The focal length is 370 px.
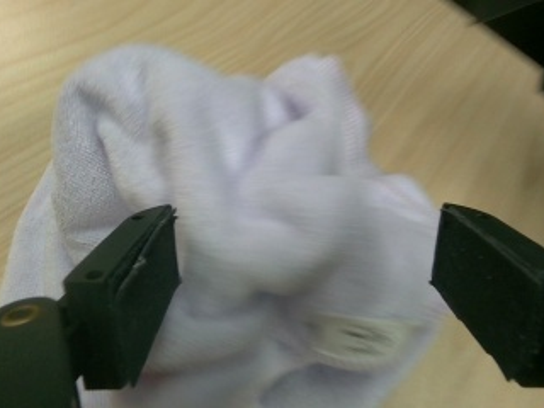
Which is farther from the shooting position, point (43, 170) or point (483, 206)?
point (483, 206)

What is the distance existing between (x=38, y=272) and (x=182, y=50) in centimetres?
17.1

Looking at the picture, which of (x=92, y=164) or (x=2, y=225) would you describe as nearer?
(x=92, y=164)

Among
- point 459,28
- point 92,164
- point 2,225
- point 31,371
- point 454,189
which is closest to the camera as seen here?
point 31,371

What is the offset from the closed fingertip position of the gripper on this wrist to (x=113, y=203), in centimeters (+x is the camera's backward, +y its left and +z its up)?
(-3.0, 7.1, 0.8)

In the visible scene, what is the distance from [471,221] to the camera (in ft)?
0.28

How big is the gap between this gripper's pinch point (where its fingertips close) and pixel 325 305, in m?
0.04

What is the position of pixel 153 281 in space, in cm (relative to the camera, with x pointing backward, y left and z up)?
(-8.3, 2.7, -1.8)

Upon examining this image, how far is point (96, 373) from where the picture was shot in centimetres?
6.7

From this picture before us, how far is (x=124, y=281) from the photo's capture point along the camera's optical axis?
71 millimetres

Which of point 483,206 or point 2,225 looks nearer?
point 2,225

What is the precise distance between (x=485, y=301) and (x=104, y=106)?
0.14m

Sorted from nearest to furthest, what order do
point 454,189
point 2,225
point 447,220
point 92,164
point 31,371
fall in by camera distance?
point 31,371 < point 447,220 < point 92,164 < point 2,225 < point 454,189

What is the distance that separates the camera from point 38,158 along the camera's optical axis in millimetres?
191

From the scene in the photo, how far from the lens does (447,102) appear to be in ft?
1.03

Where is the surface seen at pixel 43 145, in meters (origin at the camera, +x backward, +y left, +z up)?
(-0.195, 0.122, 0.031)

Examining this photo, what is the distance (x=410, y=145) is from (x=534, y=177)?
11.5 centimetres

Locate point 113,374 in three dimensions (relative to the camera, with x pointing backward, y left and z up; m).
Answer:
(-0.067, 0.029, -0.031)

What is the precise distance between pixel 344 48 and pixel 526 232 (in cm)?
20.0

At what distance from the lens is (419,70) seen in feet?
1.06

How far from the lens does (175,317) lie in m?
0.11

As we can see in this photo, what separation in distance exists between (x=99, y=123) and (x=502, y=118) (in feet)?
1.08

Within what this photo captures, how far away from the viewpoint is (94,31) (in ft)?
0.79

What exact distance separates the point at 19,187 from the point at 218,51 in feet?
0.52

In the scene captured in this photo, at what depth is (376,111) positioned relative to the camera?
283 mm

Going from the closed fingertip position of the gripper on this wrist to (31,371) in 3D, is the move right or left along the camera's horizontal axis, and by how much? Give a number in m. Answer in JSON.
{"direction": "left", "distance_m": 0.042}

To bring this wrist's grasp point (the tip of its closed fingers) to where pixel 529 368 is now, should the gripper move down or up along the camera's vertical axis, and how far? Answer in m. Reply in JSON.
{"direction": "down", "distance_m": 0.023}
